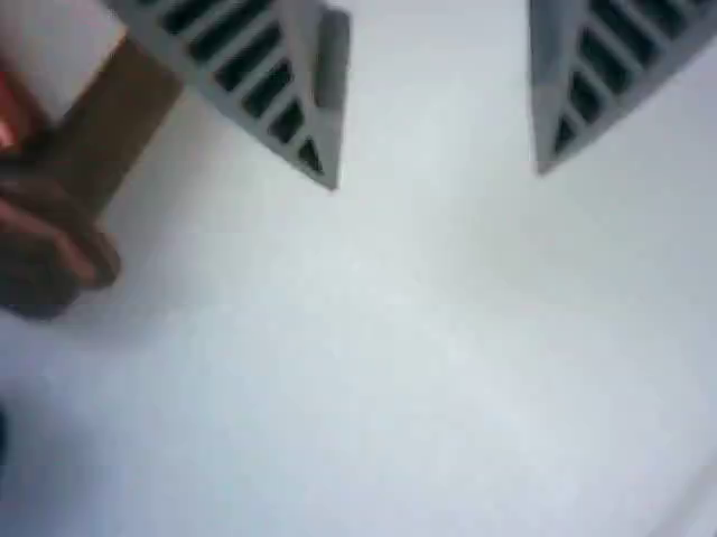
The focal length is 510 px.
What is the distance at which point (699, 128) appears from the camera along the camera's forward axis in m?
0.14

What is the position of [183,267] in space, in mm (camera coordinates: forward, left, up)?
(157, 50, -2)

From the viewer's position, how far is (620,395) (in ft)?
0.56

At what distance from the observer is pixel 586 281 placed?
155 mm

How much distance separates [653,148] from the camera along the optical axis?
0.452 ft

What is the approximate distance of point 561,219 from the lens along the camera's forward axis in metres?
0.15

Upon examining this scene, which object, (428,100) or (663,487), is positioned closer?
(428,100)

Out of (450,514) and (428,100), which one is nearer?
(428,100)

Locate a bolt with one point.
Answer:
(56,239)

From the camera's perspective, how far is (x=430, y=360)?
168mm

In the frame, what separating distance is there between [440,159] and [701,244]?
0.264ft

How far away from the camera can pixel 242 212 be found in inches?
5.87

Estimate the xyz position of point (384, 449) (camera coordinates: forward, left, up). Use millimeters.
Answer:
(185, -14, -68)

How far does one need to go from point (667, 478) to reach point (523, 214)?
0.390 ft

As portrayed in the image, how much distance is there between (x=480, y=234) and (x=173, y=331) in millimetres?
102

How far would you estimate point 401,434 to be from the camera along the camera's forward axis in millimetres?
181
